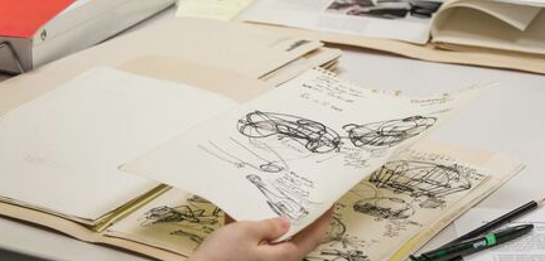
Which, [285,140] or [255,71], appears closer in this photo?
[285,140]

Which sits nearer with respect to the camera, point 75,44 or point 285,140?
point 285,140

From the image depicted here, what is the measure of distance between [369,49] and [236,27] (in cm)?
17

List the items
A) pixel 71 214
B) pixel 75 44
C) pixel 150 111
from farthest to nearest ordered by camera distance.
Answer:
pixel 75 44 > pixel 150 111 > pixel 71 214

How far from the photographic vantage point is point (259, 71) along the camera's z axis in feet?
4.03

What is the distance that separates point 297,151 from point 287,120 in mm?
60

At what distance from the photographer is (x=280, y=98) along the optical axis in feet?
3.48

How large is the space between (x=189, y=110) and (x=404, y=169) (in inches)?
9.1

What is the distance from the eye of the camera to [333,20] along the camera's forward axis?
1435 mm

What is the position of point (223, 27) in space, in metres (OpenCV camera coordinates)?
(-0.06, -0.13, 1.39)

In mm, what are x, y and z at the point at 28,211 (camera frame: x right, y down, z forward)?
(-214, 71, 962)

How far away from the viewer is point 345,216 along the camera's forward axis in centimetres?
96

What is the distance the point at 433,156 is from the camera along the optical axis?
1055 millimetres

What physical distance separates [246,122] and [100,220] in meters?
0.17

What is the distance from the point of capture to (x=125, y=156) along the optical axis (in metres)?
1.02

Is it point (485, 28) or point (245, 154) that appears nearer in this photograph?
point (245, 154)

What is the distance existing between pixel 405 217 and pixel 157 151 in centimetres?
22

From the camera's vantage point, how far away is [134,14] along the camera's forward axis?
144 centimetres

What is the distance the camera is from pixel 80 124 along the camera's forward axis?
3.56 ft

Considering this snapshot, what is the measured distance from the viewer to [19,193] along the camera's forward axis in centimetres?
98

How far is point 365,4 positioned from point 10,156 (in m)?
0.62

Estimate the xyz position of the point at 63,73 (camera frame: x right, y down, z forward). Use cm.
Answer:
(-24, -6, 124)

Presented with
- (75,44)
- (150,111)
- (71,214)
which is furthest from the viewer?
(75,44)
